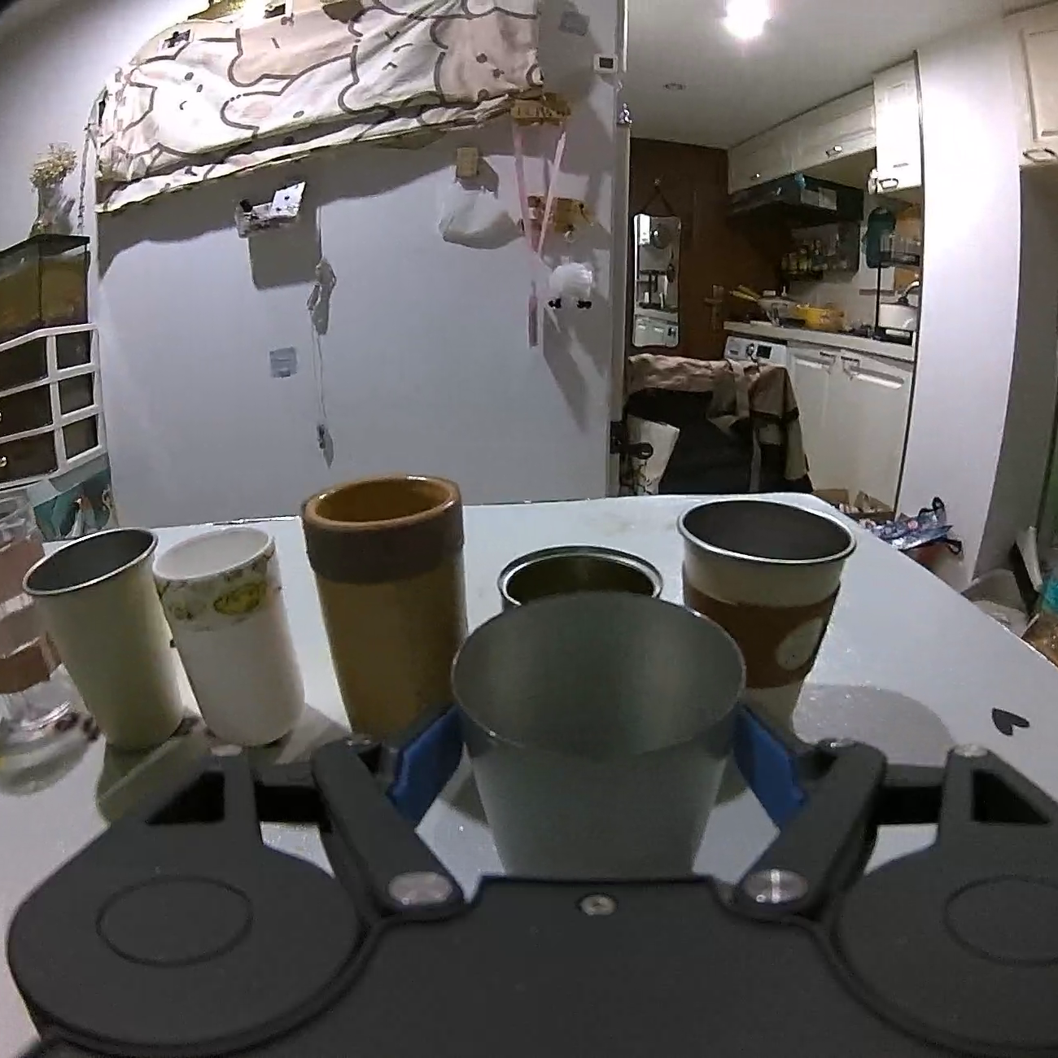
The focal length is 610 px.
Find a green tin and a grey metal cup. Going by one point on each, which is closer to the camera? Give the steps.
Green tin: at (579, 574), depth ~ 28.5 cm
Grey metal cup: at (595, 733), depth ~ 16.8 cm
Depths: 16.8 < 28.5
Answer: grey metal cup
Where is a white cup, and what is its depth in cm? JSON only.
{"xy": [233, 636], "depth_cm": 23.0}
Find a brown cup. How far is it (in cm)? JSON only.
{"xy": [387, 611], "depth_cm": 23.9}
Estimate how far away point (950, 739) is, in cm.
27.8
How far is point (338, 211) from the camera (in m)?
0.92
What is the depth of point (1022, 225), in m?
1.08
